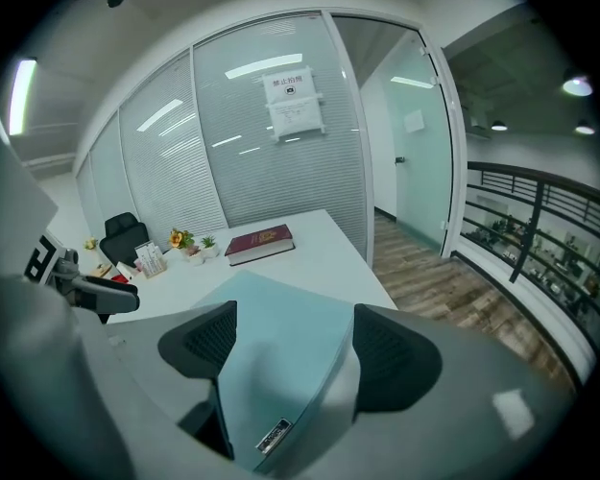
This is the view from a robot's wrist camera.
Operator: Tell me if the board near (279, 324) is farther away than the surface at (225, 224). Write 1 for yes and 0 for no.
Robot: 0
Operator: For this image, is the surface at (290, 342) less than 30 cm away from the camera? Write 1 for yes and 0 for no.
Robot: 1
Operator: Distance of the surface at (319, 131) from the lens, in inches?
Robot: That's 31.4 in.
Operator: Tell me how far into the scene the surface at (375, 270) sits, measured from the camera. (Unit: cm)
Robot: Somewhere near 133.3 cm.
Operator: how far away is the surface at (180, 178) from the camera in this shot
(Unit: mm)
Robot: Depth: 899 mm.
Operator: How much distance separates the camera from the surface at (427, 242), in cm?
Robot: Approximately 139.5 cm.
